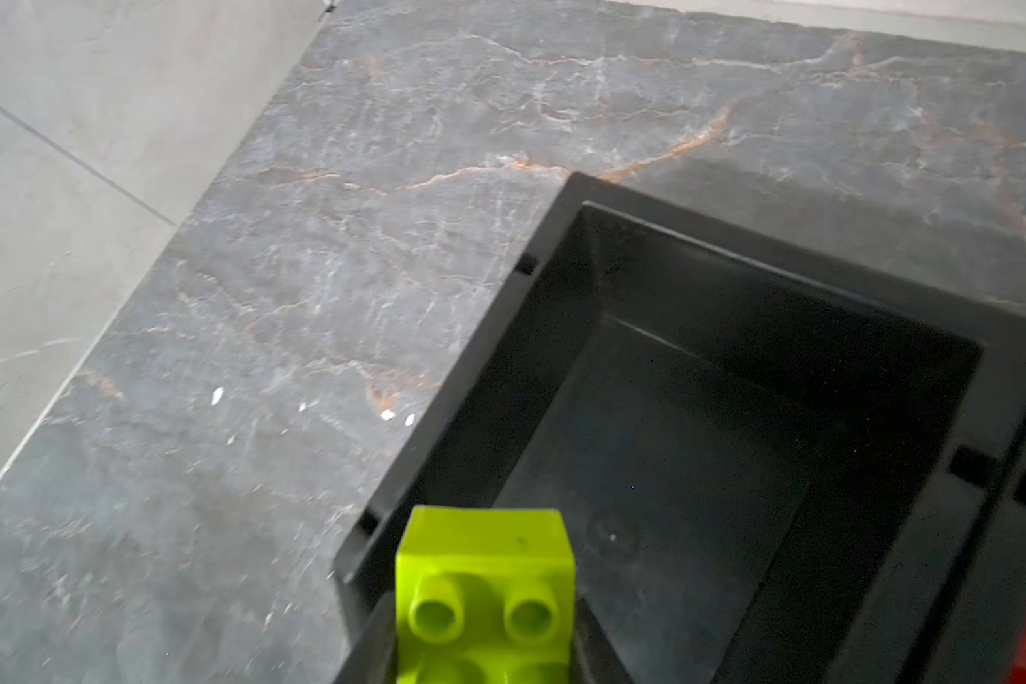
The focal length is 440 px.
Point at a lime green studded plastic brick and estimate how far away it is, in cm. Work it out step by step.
Pixel: (485, 566)
Edges: (397, 630), (572, 630)
Size in the image = 572 - 397 = 175 px
Real size ~ 3.1 cm
Depth = focal length * real size / size in the image = 440 * 3.1 / 175 = 7.8 cm
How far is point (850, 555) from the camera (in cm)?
10.6
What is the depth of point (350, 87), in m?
0.336
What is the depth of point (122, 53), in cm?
35.4
